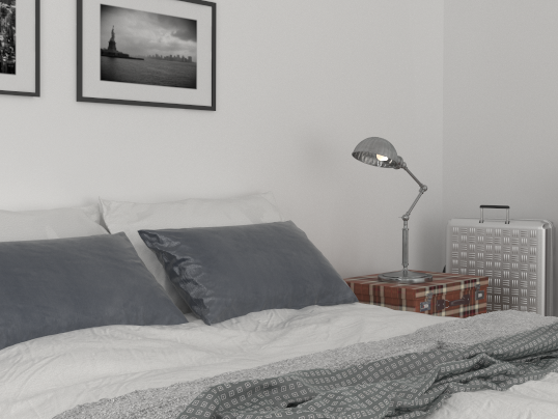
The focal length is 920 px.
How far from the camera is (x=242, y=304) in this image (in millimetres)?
3390

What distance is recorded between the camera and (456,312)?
4.43 meters

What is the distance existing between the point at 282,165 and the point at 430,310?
3.32 feet

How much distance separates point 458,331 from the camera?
291 cm

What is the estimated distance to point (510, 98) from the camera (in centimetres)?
522

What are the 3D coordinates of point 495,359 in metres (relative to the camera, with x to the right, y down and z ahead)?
(0.60, 0.42, 2.52)

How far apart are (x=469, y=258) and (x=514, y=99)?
3.18ft

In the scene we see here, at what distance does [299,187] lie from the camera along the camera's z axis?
4.63 metres

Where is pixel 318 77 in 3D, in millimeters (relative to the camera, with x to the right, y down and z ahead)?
(206, -679, 4705)

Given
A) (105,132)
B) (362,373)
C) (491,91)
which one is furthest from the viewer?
(491,91)

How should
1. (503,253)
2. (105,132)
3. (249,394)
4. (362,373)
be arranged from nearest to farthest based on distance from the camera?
(249,394) → (362,373) → (105,132) → (503,253)

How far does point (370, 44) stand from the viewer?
197 inches

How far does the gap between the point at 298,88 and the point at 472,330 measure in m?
2.00

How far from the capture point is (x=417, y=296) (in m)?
4.17

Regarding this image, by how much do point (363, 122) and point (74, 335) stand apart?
100 inches

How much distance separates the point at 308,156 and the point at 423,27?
1279 mm

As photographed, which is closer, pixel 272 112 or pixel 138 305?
pixel 138 305

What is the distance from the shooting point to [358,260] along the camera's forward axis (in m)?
4.99

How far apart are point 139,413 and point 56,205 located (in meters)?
1.73

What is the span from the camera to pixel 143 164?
12.9ft

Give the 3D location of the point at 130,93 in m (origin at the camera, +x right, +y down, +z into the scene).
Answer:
(-0.61, -0.48, 3.85)

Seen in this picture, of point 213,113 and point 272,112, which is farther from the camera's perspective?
point 272,112

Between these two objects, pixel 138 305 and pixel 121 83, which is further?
pixel 121 83
